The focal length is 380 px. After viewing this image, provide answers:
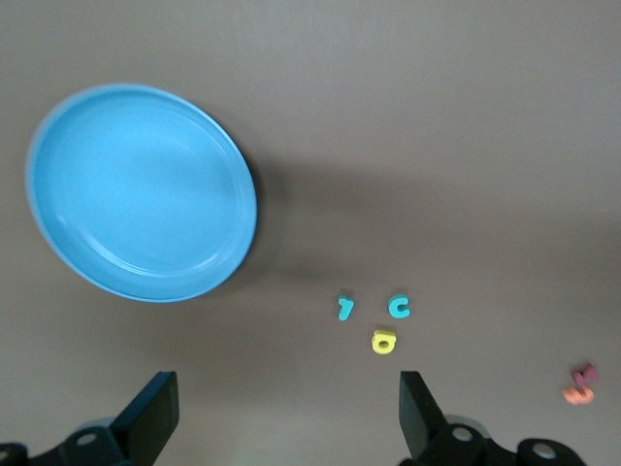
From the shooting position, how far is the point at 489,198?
36.1 cm

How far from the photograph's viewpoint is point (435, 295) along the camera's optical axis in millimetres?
398

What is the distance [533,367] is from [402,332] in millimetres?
166

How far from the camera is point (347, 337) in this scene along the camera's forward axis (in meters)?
0.415

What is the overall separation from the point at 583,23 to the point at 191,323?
456mm

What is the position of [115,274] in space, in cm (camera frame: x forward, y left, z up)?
(36.7, 19.4, -3.6)

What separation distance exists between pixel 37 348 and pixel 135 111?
11.54 inches

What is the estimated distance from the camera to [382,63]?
12.50 inches

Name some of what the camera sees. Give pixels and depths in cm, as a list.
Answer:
- blue plate (143, 190): 35.0 cm

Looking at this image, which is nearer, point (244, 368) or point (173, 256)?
point (173, 256)

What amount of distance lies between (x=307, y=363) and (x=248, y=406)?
94 millimetres

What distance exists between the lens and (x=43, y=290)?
0.389m

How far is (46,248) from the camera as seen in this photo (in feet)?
1.220

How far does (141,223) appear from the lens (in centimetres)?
36.1

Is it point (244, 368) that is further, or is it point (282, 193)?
point (244, 368)

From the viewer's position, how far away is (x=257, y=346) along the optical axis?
417 millimetres

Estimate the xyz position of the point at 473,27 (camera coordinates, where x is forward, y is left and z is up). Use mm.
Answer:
(309, -132, 174)

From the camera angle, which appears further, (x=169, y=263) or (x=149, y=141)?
(x=169, y=263)
